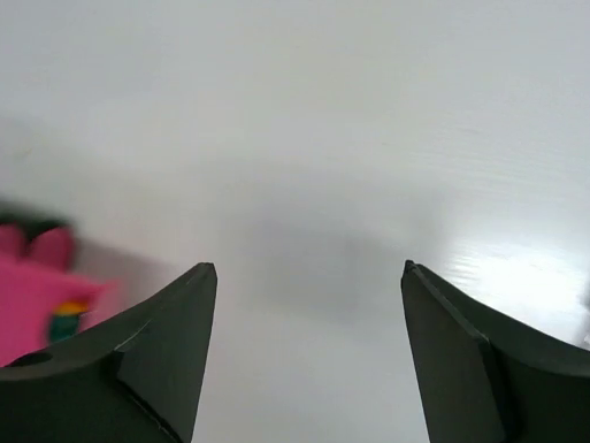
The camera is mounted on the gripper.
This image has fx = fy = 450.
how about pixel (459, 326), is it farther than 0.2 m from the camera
No
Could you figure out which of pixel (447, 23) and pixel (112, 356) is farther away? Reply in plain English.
I'd go with pixel (447, 23).
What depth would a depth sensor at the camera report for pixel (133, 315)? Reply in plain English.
I'd estimate 0.101 m.
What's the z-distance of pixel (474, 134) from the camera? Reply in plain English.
Roughly 0.372 m.
